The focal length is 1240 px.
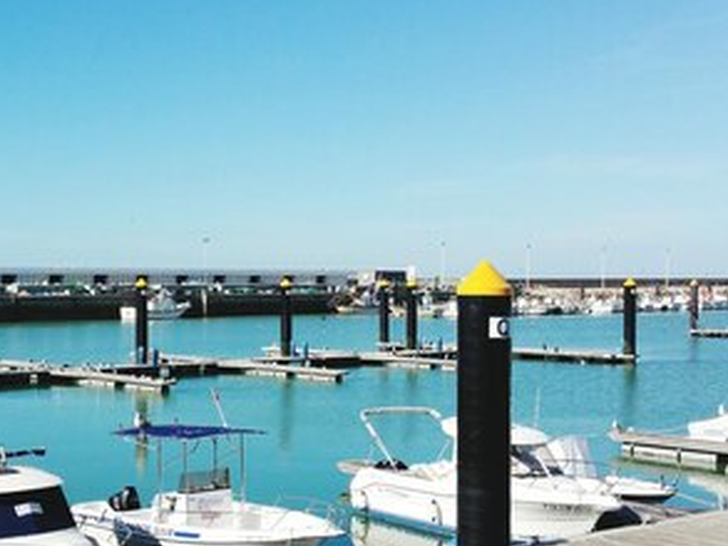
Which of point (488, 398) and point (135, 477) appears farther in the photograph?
point (135, 477)

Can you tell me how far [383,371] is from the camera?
65413 millimetres

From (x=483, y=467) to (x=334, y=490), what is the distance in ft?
52.3

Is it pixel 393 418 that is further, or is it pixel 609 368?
pixel 609 368

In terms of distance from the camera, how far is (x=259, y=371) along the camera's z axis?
203 ft

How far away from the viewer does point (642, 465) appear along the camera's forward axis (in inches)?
1441

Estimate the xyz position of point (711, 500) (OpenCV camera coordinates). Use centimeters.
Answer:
(853, 565, 3169)

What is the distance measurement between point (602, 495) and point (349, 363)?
142 feet

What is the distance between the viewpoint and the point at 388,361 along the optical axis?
6748 centimetres

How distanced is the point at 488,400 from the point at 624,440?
940 inches

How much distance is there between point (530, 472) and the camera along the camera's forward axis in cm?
2610

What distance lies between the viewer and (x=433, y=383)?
196 ft

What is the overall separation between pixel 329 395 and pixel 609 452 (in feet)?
56.6

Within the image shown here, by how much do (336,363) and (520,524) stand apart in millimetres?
43269

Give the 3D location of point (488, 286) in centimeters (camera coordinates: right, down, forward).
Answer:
(151, 18, 1555)

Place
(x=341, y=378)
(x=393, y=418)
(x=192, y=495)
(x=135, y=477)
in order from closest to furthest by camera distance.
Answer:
(x=192, y=495)
(x=135, y=477)
(x=393, y=418)
(x=341, y=378)

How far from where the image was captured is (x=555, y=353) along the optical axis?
7286 centimetres

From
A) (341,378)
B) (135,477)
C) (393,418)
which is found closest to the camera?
(135,477)

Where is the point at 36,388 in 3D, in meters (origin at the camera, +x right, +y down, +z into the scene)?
(-14.84, 5.23, 54.77)

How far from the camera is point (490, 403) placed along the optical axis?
15.4 meters

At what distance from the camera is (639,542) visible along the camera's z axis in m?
21.7

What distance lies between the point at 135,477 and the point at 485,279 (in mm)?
17849

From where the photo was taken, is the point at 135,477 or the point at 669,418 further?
the point at 669,418
